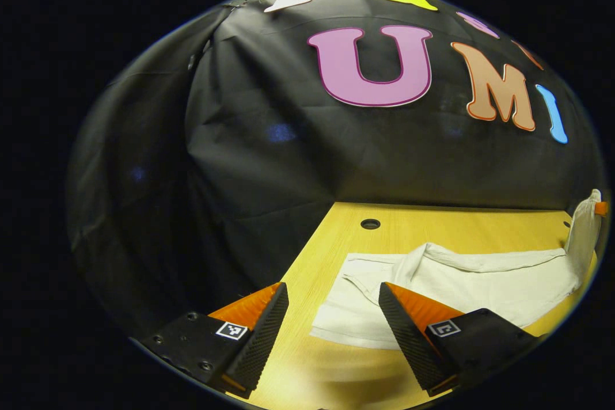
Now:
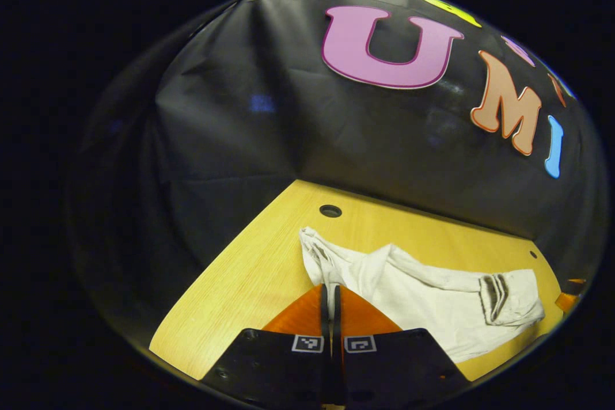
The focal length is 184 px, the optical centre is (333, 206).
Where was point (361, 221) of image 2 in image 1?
[398, 227]
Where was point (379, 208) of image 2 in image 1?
[413, 213]
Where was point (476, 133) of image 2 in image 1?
[478, 125]
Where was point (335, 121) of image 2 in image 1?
[355, 146]
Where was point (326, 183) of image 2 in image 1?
[361, 201]
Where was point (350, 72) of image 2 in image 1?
[356, 100]
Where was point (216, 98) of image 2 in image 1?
[245, 143]
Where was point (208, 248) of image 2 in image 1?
[266, 274]
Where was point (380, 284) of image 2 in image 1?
[420, 275]
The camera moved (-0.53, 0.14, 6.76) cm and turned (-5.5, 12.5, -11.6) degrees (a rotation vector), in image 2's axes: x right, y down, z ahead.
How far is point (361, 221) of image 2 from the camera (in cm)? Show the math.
In image 1: (398, 227)
Lens distortion: small
Without the rotation = (398, 227) rotated by (5.5, -12.5, 11.6) degrees = (352, 217)
Disparity in x = 352 − 361 = -9 px, too small to triangulate
Depth by eye ≈ 40.7 cm
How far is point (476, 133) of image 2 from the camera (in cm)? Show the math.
In image 1: (478, 125)
Lens distortion: too large to triangulate
Depth by eye ≈ 32.4 cm
